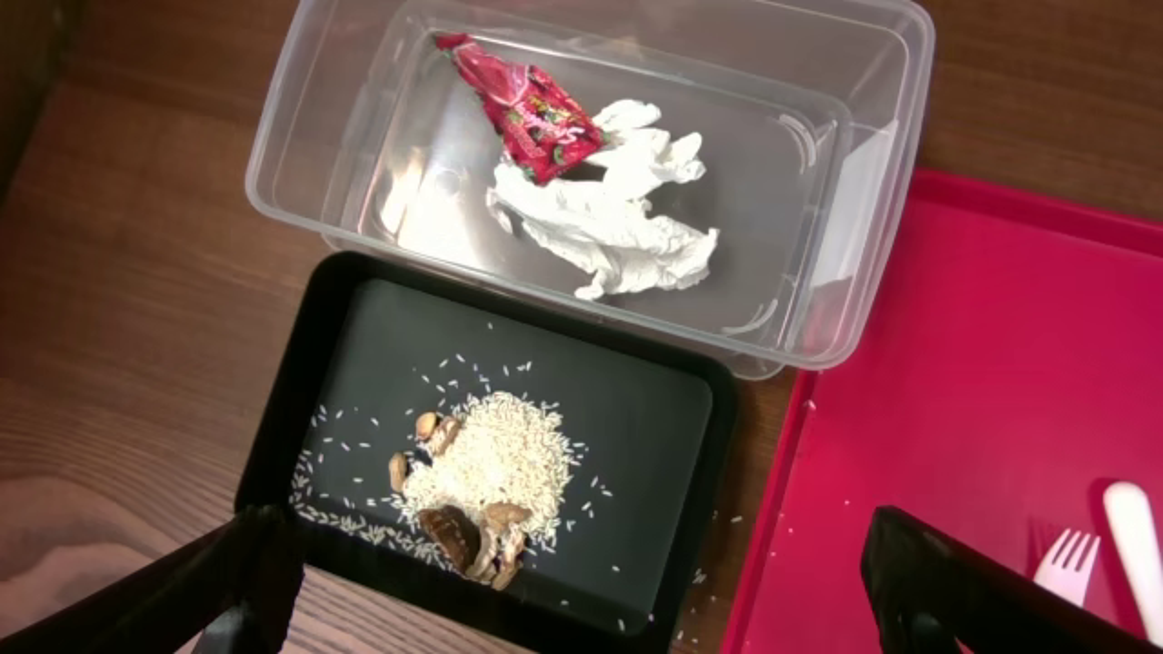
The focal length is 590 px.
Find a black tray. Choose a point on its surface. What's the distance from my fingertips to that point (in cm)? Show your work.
Where the fingertips would meet: at (576, 537), depth ≈ 9.5 cm
Black tray: at (389, 320), depth ≈ 39.3 cm
Forward = object depth - fingertip depth = 39.3 - 9.5 = 29.8 cm
Right of the fingertips ≈ -12.7 cm
Down from the fingertips ≈ -3.9 cm
Straight-line distance = √(forward² + right² + down²) = √(29.8² + (-12.7)² + (-3.9)²) = 32.6 cm
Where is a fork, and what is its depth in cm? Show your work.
Location: (1063, 569)
Opposite edges: (1043, 558), (1090, 572)
Apparent size = √((1090 - 1043)² + (572 - 558)²) = 49 px
Actual size ≈ 2.6 cm
Depth = focal length · actual size / apparent size = 590 · 2.6 / 49 = 31.3 cm
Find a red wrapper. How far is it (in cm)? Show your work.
Location: (551, 135)
Opposite edges: (489, 117), (542, 72)
Apparent size = √((542 - 489)² + (117 - 72)²) = 70 px
Actual size ≈ 4.5 cm
Depth = focal length · actual size / apparent size = 590 · 4.5 / 70 = 37.9 cm
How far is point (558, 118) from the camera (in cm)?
36.6
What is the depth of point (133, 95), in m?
0.435
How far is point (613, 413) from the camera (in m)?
0.373
